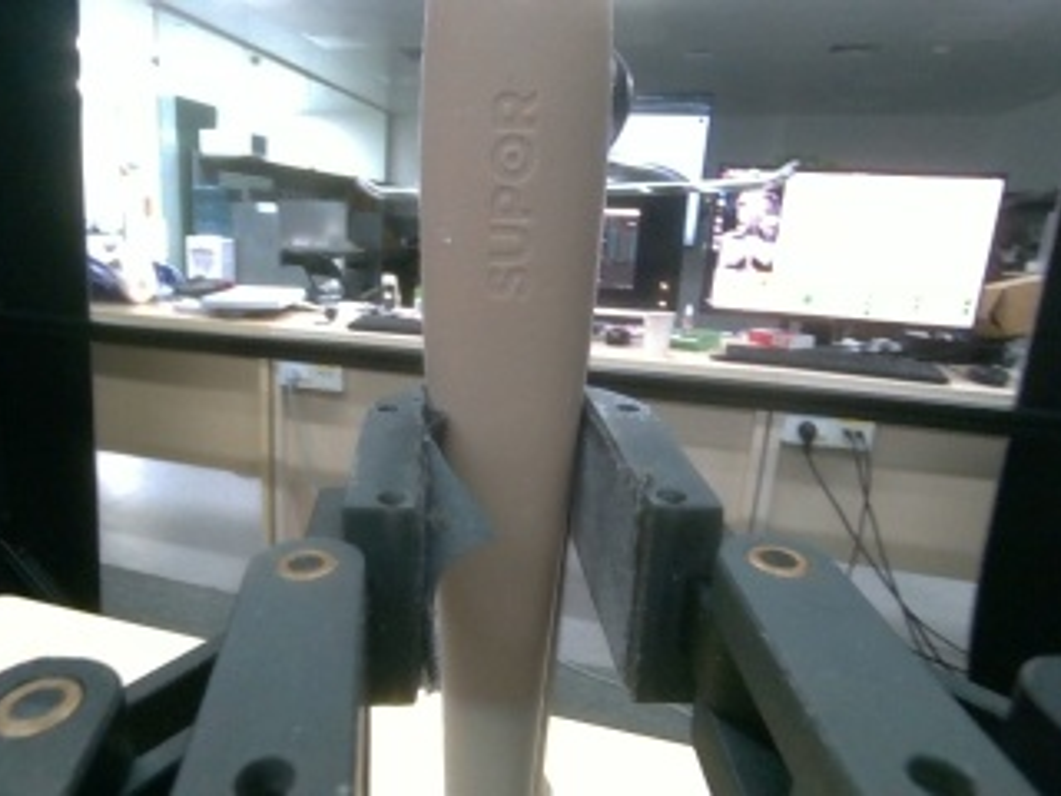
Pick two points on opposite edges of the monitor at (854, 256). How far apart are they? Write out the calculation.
Actual size ~ 33.0 cm
Edge pixels: (853, 318), (857, 172)
Apparent size = sqrt((857 - 853)**2 + (318 - 172)**2) = 146 px
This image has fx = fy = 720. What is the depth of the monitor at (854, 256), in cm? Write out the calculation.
Depth = focal length * actual size / apparent size = 720 * 33.0 / 146 = 162.7 cm
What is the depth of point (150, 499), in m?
2.084
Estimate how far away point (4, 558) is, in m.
1.422
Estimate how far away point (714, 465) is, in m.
1.464
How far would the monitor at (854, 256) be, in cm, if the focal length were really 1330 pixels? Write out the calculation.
Depth = focal length * actual size / apparent size = 1330 * 33.0 / 146 = 300.6 cm
